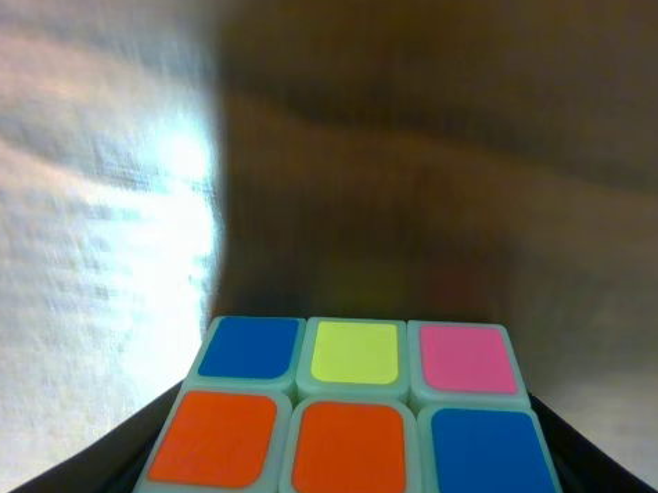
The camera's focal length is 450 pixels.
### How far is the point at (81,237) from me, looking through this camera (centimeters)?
8.2

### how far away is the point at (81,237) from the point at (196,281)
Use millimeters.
21

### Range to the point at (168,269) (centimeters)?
8.5

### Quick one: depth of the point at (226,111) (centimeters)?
6.8

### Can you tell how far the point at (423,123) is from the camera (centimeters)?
6.6

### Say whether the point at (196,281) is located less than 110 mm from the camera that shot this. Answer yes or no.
Yes

